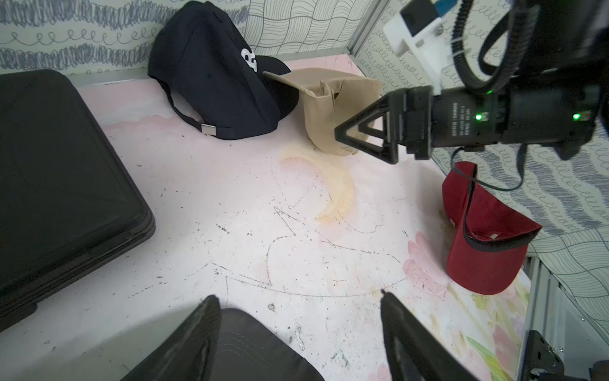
In the left-right direction, the tan cap at (329, 108) is displaced from the claw by 1.6 in to the right.
Along the gripper's pointing direction, the tan cap at (329, 108) lies ahead of the fingertips by 9.4 in.
To line up on the tan cap at (329, 108), the camera view shows the gripper should go up.
